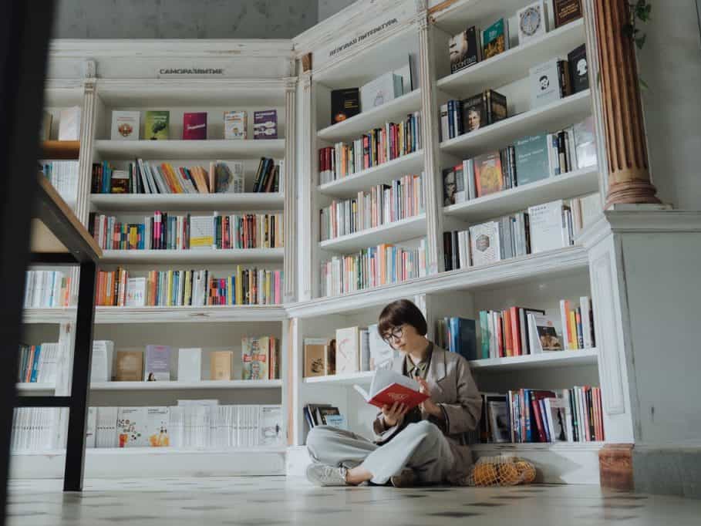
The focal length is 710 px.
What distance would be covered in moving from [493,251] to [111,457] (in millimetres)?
2476

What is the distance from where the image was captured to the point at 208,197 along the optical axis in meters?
4.60

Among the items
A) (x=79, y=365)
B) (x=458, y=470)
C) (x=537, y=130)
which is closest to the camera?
(x=79, y=365)

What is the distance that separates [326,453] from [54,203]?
1820 millimetres

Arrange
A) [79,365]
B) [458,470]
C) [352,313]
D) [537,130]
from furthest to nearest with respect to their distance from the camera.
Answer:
[352,313], [537,130], [458,470], [79,365]

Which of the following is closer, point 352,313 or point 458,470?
point 458,470

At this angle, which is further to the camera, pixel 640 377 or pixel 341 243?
pixel 341 243

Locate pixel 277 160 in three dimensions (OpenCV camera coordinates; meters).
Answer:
(-0.49, -0.68, 4.76)

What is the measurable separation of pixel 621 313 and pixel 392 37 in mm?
2395

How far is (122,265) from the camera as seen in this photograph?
15.8 ft

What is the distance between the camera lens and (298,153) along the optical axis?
4.63 m

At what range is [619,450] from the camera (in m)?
2.40

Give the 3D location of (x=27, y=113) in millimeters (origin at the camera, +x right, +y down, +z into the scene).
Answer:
(-138, -64, 304)

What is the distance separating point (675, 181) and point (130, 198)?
3202 mm

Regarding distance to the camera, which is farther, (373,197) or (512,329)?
(373,197)

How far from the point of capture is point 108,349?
439 cm

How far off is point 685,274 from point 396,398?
45.6 inches

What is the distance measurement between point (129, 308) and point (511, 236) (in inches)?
92.3

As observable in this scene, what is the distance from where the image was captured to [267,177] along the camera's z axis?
4.73 m

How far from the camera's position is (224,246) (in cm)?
459

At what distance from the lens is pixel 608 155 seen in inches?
112

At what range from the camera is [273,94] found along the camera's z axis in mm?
4797

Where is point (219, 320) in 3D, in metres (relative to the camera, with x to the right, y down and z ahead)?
(-0.82, 0.36, 4.43)
